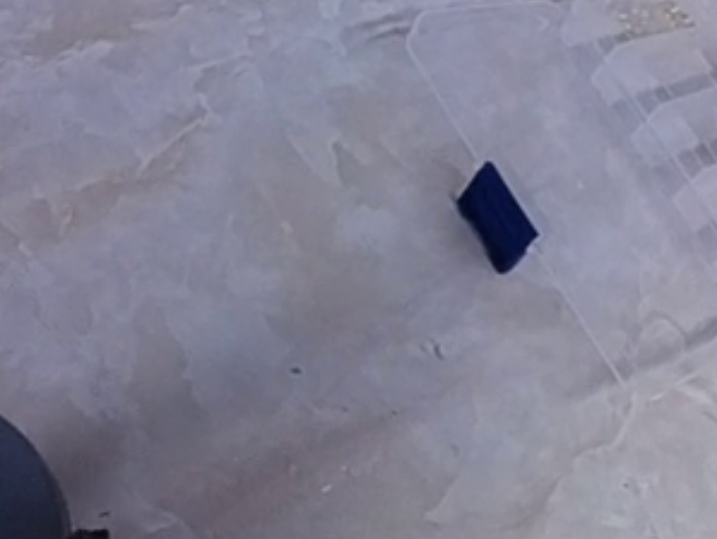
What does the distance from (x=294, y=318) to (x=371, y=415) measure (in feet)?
0.10

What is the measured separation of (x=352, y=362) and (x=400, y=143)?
0.07 metres

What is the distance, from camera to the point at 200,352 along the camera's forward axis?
201 millimetres

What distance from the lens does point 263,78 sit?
240 mm

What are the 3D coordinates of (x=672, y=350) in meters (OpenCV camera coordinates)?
(0.090, 0.025, 0.236)

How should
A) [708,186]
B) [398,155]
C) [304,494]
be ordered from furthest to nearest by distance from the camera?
[708,186] > [398,155] > [304,494]

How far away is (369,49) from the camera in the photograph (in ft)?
0.84

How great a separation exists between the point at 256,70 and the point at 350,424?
105 mm

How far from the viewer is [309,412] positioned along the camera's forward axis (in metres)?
0.20

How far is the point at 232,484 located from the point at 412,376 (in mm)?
53

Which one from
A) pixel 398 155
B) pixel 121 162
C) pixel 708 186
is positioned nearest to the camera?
pixel 121 162

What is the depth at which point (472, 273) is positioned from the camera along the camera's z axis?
0.23 m

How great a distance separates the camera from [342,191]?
231 millimetres

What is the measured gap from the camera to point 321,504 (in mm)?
192

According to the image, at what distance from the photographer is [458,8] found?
274 mm

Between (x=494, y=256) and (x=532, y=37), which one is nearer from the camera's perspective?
(x=494, y=256)

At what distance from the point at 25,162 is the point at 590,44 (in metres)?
0.19

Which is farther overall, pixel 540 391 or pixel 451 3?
pixel 451 3

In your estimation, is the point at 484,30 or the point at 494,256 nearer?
the point at 494,256

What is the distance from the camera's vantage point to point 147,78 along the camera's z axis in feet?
0.75

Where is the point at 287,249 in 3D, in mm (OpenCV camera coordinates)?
(-18, -5, 219)

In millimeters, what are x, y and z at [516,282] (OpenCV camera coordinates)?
(43, 4, 232)

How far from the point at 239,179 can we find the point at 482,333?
7.6 cm
